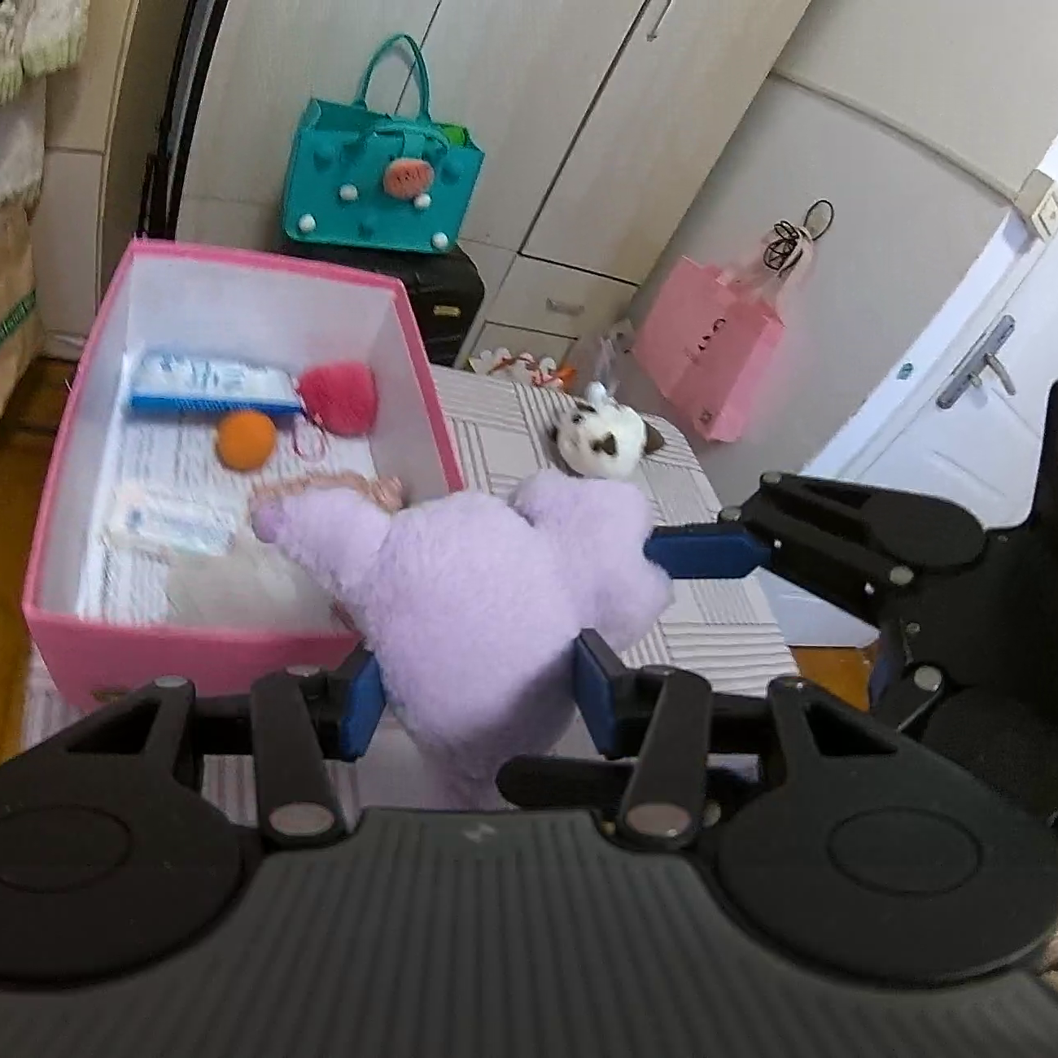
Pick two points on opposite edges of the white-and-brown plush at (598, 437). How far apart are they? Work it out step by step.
True span: about 8.0 cm
Endpoints: (567, 411), (636, 469)
Apparent span = sqrt((636 - 567)^2 + (469 - 411)^2) = 90 px
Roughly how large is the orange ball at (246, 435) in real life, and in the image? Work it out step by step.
True span: about 4.1 cm
Endpoints: (246, 411), (246, 473)
Apparent span = 473 - 411 = 62 px
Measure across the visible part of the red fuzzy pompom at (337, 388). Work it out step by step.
True span: about 5.8 cm
Endpoints: (335, 361), (341, 437)
Apparent span = sqrt((341 - 335)^2 + (437 - 361)^2) = 76 px
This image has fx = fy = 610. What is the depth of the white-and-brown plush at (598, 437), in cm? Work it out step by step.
Depth = focal length * true span / apparent span = 610 * 8.0 / 90 = 54.2 cm
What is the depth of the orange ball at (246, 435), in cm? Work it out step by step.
Depth = focal length * true span / apparent span = 610 * 4.1 / 62 = 40.3 cm
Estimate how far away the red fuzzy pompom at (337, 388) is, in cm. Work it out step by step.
Depth = focal length * true span / apparent span = 610 * 5.8 / 76 = 46.6 cm
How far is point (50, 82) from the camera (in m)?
0.695
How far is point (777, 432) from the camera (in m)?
1.003
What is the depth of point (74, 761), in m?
0.061
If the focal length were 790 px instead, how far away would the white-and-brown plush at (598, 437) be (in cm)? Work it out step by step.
Depth = focal length * true span / apparent span = 790 * 8.0 / 90 = 70.2 cm
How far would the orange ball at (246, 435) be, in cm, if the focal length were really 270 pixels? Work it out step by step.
Depth = focal length * true span / apparent span = 270 * 4.1 / 62 = 17.9 cm
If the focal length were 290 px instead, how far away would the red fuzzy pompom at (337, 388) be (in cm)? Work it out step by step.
Depth = focal length * true span / apparent span = 290 * 5.8 / 76 = 22.1 cm
